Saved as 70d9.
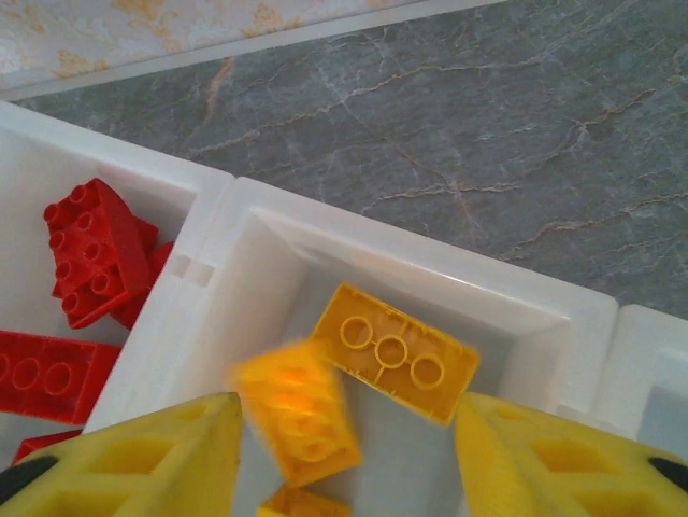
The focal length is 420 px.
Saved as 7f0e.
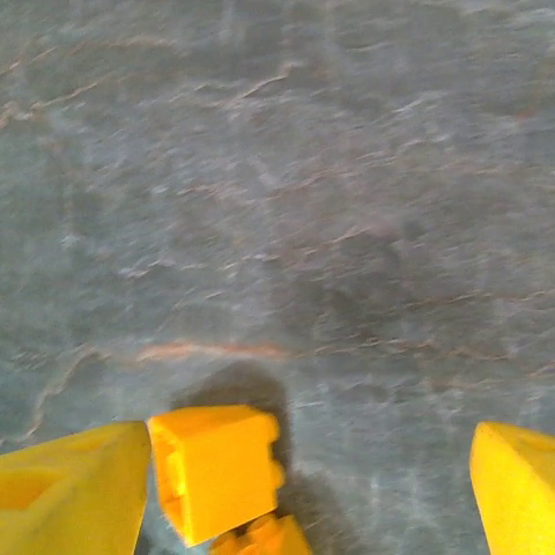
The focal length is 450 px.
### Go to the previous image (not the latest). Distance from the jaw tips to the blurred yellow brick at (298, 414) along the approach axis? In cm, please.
4.7 centimeters.

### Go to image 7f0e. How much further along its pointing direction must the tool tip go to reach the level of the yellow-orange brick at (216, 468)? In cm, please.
2.6 centimeters.

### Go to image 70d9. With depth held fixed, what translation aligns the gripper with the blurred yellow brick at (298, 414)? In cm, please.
1.9 centimeters left; 5.0 centimeters down.

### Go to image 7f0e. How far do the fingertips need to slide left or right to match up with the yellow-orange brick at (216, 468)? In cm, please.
2.8 centimeters left.

